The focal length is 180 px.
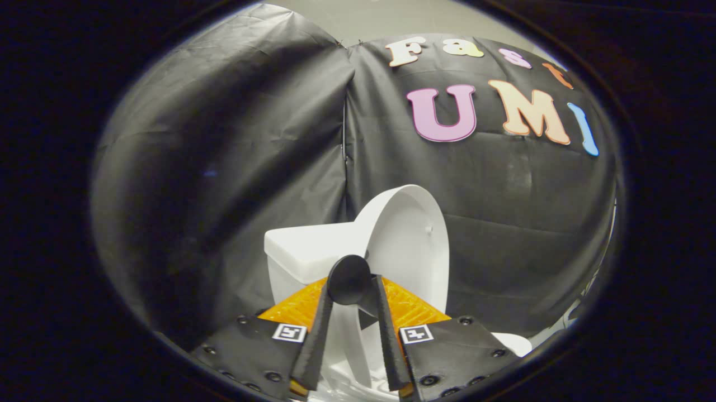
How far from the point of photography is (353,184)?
746 mm

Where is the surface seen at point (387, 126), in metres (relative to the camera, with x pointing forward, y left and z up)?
(0.781, -0.125, 0.445)

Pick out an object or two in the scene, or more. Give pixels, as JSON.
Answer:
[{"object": "black knob", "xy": [349, 279]}, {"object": "raised toilet lid", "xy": [408, 245]}]

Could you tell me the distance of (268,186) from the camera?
529mm

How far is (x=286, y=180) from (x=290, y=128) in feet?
0.749

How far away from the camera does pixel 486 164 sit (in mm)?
551

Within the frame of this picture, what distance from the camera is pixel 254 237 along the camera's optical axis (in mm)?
491

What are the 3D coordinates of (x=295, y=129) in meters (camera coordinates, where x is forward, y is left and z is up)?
(0.589, 0.246, 0.336)

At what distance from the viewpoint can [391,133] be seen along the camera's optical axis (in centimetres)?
77.7

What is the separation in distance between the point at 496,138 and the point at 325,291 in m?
0.759

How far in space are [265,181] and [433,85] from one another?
2.795ft

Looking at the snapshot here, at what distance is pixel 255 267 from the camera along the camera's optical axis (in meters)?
0.480

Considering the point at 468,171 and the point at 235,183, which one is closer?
the point at 235,183

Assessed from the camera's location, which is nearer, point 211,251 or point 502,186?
point 211,251

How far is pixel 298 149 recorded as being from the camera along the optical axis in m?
0.604

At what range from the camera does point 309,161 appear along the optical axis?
2.117ft

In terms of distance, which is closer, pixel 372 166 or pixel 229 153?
pixel 229 153

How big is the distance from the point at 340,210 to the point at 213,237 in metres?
0.466
